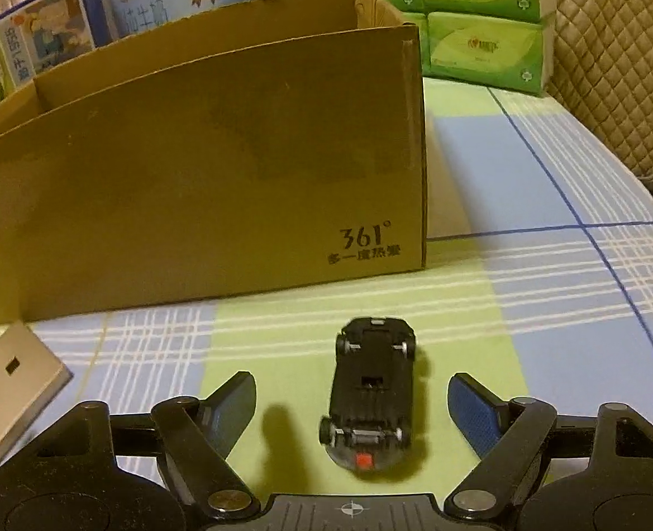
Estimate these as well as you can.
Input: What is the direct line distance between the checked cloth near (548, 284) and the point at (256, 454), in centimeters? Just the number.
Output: 16.7
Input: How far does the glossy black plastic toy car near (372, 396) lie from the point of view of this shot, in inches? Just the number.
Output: 5.8
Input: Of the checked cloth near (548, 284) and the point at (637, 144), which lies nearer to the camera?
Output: checked cloth near (548, 284)
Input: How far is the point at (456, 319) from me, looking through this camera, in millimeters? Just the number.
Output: 194
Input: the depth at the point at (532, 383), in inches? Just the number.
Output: 6.3
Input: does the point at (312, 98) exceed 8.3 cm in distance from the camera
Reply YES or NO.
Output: YES.
